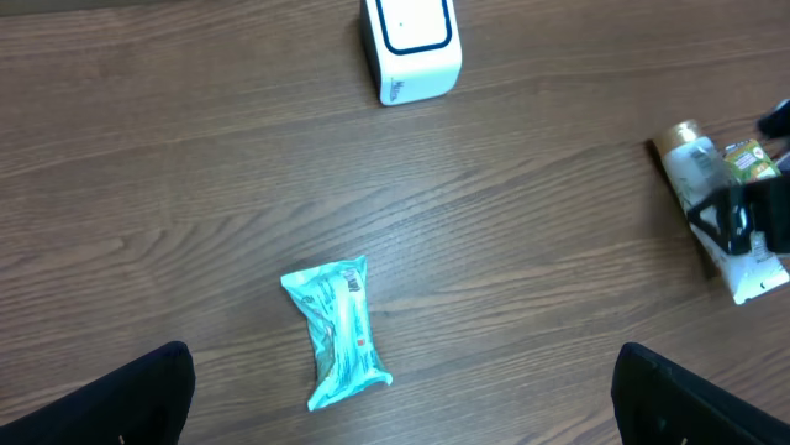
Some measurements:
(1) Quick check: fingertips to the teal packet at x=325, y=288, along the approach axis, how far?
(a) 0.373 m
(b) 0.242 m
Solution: b
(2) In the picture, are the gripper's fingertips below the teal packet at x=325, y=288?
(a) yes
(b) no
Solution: a
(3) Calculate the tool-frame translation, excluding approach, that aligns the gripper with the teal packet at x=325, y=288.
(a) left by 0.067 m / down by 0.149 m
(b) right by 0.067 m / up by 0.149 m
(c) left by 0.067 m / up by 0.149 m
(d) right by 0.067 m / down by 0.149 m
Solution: a
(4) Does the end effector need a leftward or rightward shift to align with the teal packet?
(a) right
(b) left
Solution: b
